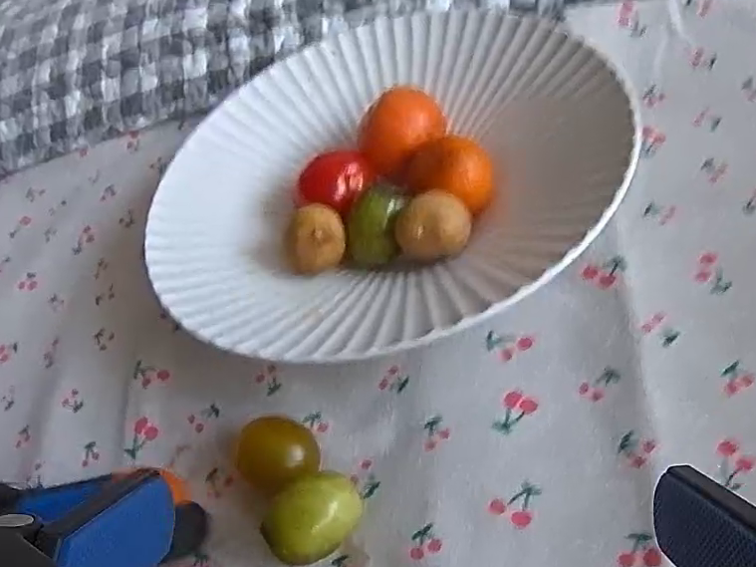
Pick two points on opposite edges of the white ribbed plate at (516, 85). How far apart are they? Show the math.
True size: about 21.2 cm
Edges: (154, 287), (628, 83)
Apparent size = sqrt((628 - 154)^2 + (287 - 83)^2) = 516 px
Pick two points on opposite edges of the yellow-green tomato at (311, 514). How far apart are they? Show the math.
True size: about 2.6 cm
Edges: (289, 485), (337, 549)
Apparent size = sqrt((337 - 289)^2 + (549 - 485)^2) = 80 px
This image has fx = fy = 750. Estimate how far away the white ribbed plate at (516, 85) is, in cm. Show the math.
Distance = focal length * true size / apparent size = 750 * 21.2 / 516 = 30.8 cm
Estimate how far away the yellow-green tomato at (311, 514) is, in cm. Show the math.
Distance = focal length * true size / apparent size = 750 * 2.6 / 80 = 24.4 cm
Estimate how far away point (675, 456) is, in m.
0.227
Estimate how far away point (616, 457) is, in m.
0.234
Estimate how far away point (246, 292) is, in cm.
29.6
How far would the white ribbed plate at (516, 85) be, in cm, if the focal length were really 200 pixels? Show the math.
Distance = focal length * true size / apparent size = 200 * 21.2 / 516 = 8.2 cm
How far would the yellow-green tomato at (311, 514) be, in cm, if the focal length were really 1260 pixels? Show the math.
Distance = focal length * true size / apparent size = 1260 * 2.6 / 80 = 41.0 cm
